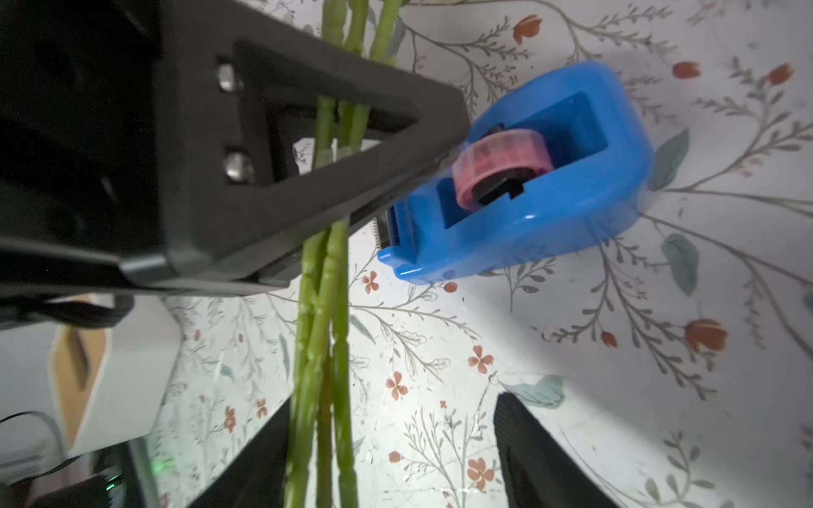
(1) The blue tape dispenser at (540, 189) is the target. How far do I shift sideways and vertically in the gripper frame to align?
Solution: right: 1.9 inches, then up: 2.4 inches
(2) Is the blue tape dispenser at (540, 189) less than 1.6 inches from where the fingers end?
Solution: no
